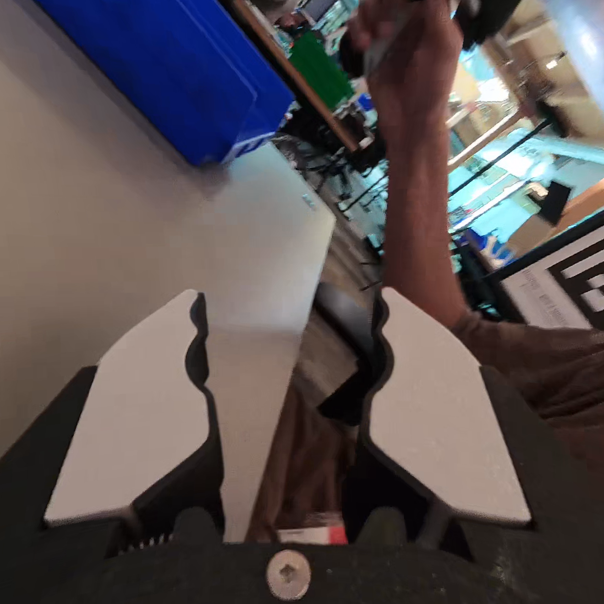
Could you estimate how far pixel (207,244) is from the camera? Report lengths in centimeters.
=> 33.7
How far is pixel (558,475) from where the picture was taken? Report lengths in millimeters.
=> 65
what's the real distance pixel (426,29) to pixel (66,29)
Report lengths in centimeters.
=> 33.2
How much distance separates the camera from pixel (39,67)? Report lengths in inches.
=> 11.8
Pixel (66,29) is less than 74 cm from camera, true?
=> Yes.
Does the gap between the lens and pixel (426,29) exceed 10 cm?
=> Yes.
